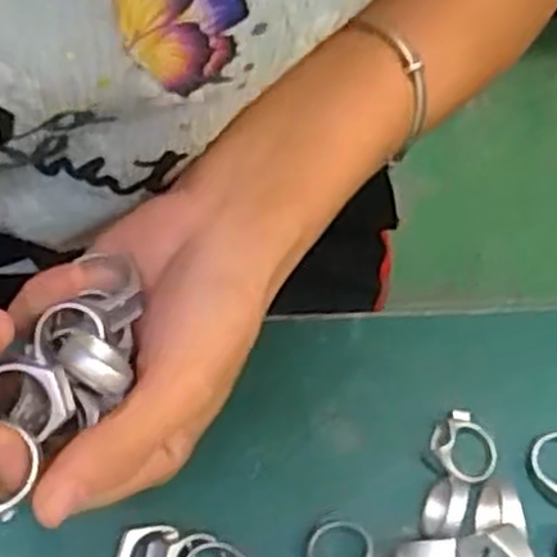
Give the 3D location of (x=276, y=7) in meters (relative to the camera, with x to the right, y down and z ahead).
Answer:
(-0.001, -0.075, 0.251)

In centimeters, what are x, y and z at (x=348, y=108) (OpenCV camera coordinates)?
(2.5, -6.0, 31.9)

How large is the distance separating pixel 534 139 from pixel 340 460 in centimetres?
94.5

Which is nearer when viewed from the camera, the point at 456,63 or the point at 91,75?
the point at 91,75

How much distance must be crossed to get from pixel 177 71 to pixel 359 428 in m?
0.139

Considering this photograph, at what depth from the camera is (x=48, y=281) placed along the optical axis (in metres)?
0.262

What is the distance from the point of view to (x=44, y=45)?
24.9 centimetres

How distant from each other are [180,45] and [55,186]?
0.346ft

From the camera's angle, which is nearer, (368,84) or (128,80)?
(128,80)

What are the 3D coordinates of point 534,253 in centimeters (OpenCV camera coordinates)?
(31.1, -3.0, 110.0)

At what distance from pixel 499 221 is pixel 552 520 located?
2.809 ft

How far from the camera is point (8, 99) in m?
0.262

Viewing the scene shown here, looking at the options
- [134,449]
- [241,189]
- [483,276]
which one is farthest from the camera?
[483,276]

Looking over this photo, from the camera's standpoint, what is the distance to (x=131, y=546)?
0.287 m

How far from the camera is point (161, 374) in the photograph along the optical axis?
9.86 inches

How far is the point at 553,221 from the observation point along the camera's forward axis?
110.8 cm

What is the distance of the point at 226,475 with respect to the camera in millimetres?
312

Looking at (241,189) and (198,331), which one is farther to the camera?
(241,189)

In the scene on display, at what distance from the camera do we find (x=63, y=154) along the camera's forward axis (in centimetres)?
31.6

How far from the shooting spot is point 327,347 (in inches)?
12.76

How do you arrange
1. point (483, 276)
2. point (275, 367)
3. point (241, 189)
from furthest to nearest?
point (483, 276) > point (275, 367) > point (241, 189)

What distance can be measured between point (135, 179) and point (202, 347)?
0.294 feet

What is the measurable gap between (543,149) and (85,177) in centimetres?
93.6
